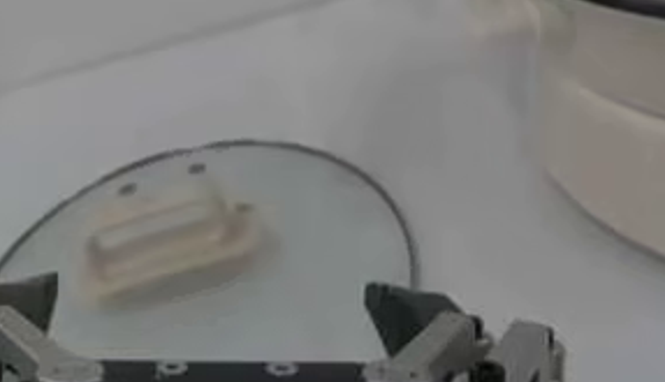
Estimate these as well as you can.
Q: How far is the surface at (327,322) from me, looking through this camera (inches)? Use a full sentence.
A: The camera is separated from the surface at (327,322) by 16.9 in.
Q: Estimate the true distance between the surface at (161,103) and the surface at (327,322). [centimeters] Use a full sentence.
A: In the real scene, the surface at (161,103) and the surface at (327,322) are separated by 29.6 cm, point to point.
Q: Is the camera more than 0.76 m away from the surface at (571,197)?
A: no
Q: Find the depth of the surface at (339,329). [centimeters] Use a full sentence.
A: The range from the camera to the surface at (339,329) is 42.5 cm.
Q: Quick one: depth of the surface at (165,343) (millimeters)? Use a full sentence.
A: The z-distance from the camera to the surface at (165,343) is 429 mm.
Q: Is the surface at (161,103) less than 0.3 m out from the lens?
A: no
